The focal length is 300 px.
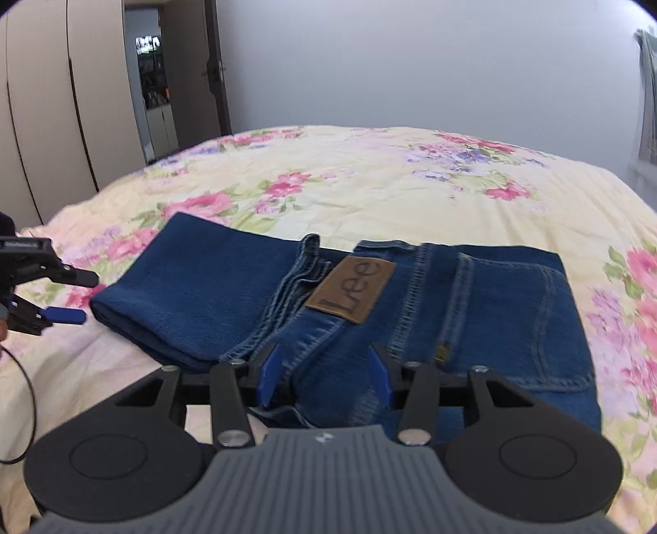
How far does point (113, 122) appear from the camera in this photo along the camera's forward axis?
4.678ft

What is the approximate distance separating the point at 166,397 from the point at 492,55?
2162 millimetres

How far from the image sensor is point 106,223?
1.796 ft

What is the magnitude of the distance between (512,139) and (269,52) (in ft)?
6.259

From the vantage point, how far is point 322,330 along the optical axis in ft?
0.767

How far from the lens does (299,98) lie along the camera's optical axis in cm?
205.9

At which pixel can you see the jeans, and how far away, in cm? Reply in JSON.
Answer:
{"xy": [411, 312], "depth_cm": 23.2}

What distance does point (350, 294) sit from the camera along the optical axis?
0.258 metres

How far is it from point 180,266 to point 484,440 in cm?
36.4

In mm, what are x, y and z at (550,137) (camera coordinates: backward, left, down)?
(-1418, -1448, -877)

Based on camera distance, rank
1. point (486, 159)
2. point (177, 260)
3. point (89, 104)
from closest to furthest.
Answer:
point (177, 260)
point (486, 159)
point (89, 104)

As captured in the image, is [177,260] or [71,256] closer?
[177,260]

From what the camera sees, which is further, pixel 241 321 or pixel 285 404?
pixel 241 321

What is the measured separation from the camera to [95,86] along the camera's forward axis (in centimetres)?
120.3

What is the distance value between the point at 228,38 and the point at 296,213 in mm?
2587

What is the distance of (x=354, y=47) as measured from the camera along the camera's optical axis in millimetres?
1667

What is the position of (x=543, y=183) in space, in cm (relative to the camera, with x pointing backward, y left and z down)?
(-53.0, -48.4, -20.2)

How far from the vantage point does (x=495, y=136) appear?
5.234ft

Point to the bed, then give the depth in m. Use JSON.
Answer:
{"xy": [370, 173], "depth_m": 0.611}
